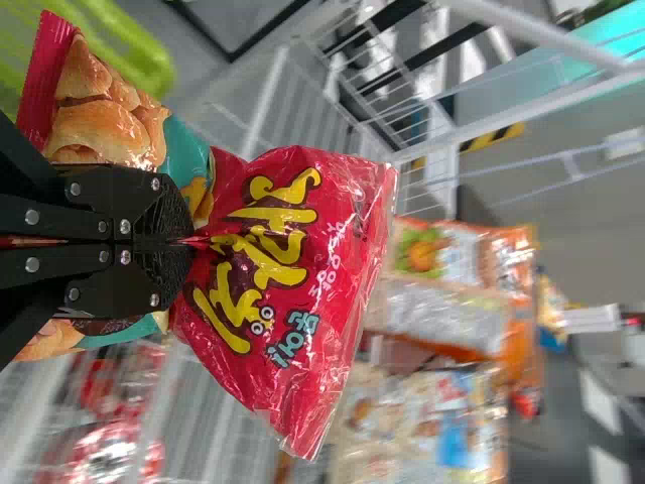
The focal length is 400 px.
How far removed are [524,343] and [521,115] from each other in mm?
301

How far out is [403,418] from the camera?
0.334m

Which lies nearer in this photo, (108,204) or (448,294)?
(108,204)

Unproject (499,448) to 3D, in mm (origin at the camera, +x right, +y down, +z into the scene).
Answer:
(152, 184, 347)

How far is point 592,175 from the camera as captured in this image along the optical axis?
61.23 inches

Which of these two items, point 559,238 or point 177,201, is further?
point 559,238

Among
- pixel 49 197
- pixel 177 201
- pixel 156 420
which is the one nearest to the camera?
pixel 49 197

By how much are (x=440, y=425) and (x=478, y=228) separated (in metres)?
0.211

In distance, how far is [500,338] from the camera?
38.1cm

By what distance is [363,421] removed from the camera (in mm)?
335

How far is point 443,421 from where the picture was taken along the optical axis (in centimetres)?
33.6

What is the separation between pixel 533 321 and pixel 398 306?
136 millimetres

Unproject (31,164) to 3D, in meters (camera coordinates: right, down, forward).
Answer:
(-0.075, -0.019, 0.100)

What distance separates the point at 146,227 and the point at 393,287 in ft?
0.969

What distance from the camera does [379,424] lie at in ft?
1.093

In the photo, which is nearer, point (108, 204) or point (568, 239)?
point (108, 204)

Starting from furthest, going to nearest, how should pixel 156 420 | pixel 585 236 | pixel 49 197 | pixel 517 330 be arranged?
pixel 585 236, pixel 517 330, pixel 156 420, pixel 49 197

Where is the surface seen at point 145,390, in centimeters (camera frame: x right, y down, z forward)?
(-27.7, 23.1, 60.2)

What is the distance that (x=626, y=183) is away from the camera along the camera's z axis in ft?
4.844

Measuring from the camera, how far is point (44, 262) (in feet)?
0.333

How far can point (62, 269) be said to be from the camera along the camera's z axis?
107 mm

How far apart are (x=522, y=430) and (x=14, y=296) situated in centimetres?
149.8

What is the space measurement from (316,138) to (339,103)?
33.9cm
